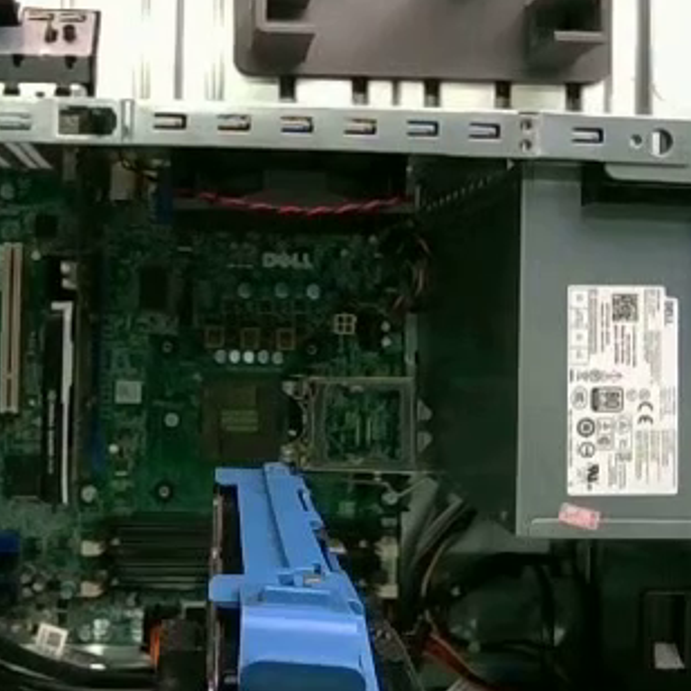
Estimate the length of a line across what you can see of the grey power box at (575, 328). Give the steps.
Real size ≈ 13.6 cm
Edge pixels: (575, 169), (575, 537)
Size in the image = 537 - 169 = 368 px
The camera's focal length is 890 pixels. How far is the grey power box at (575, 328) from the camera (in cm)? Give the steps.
Distance = focal length · real size / size in the image = 890 · 13.6 / 368 = 32.9 cm
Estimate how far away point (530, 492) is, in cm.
32.6
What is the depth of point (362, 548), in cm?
46.0
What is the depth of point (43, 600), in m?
0.452
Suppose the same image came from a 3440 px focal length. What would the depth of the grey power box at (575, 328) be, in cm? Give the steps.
Distance = focal length · real size / size in the image = 3440 · 13.6 / 368 = 127.1 cm
